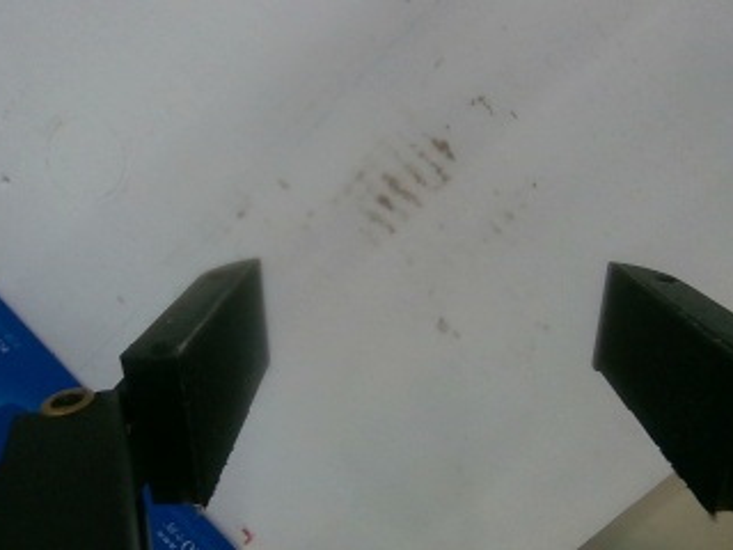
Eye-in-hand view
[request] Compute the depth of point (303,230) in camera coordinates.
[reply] 29.8 centimetres.
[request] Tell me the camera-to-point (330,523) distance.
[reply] 31.6 centimetres.
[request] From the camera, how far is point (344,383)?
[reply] 30.6 centimetres.
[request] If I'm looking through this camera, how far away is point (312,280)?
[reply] 30.0 centimetres.
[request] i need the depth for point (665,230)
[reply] 27.9 centimetres.
